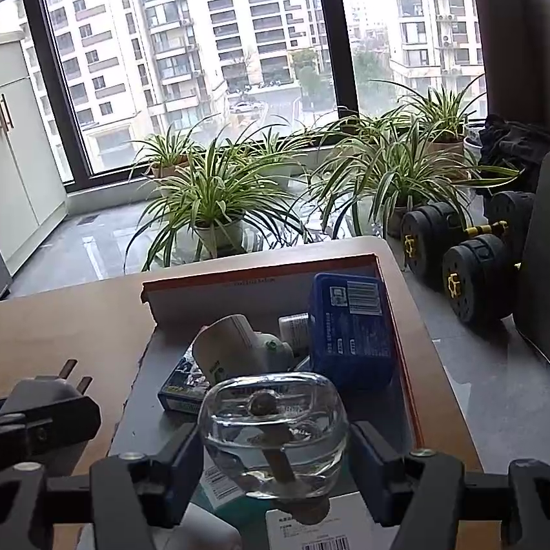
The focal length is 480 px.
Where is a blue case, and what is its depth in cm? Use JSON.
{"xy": [350, 328], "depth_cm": 34.7}
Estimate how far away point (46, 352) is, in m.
0.492
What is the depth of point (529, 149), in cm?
111.0
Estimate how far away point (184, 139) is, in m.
1.738
